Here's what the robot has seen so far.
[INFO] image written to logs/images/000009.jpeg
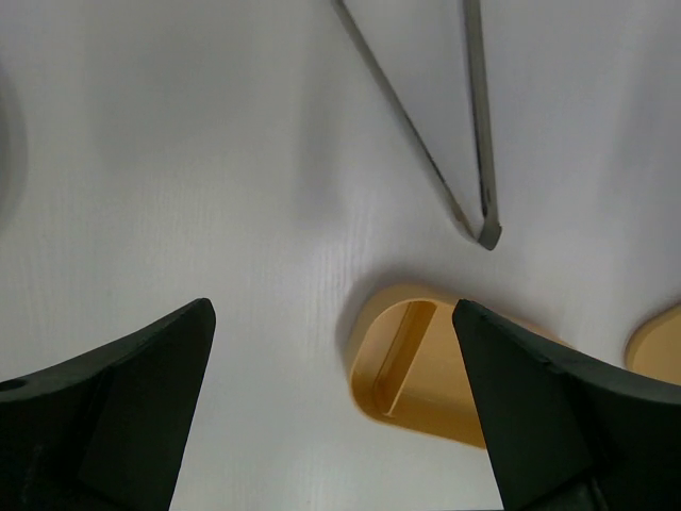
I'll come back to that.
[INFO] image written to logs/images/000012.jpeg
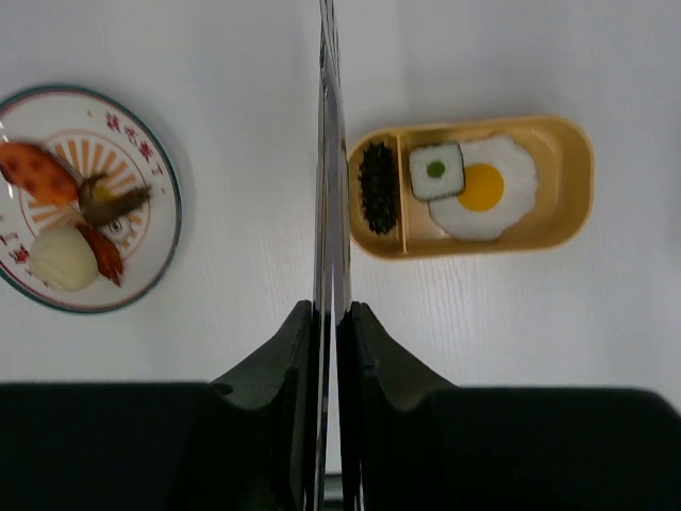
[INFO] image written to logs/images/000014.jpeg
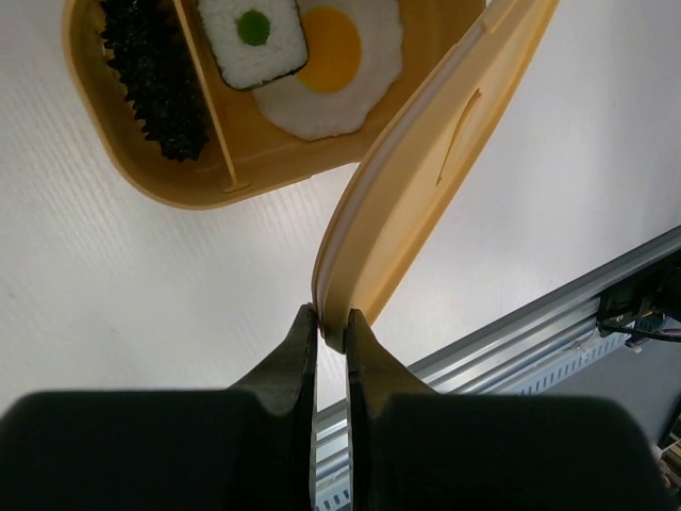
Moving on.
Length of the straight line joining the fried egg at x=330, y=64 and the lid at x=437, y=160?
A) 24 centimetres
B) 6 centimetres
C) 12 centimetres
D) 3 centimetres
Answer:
C
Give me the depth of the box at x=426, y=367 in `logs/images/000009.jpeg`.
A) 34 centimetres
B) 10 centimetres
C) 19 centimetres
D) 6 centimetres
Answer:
A
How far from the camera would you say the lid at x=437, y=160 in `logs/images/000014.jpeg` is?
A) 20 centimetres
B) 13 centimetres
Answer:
B
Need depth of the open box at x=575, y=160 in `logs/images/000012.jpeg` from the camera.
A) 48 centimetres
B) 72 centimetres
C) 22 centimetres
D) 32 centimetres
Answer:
D
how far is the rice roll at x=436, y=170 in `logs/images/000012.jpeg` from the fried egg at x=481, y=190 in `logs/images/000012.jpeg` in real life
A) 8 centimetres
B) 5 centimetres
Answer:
B
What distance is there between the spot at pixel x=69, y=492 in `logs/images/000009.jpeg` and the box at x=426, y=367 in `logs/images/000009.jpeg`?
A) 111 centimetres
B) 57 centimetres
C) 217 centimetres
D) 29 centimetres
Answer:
D
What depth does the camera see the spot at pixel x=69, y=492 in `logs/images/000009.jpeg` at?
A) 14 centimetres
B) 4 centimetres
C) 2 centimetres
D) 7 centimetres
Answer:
D
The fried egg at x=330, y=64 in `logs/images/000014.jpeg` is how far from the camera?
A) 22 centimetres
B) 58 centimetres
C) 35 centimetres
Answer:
A
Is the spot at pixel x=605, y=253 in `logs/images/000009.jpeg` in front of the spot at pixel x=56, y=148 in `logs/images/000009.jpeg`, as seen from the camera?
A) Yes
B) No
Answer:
B
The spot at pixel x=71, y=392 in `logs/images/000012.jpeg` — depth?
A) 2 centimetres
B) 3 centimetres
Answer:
B
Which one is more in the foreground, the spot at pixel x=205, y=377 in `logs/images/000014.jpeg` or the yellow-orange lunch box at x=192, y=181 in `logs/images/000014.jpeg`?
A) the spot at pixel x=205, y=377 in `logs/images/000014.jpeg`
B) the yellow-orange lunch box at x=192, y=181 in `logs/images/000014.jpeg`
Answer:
B
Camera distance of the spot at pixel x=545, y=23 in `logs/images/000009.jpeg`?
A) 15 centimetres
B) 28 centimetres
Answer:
B
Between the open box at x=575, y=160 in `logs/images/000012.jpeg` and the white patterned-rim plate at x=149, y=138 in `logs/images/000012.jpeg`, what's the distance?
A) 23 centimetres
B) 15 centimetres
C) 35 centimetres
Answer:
C
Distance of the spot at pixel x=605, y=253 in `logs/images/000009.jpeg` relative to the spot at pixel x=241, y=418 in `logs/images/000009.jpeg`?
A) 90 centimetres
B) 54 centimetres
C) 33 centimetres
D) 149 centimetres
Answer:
C
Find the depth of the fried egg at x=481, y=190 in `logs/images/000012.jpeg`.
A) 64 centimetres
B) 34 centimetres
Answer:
B
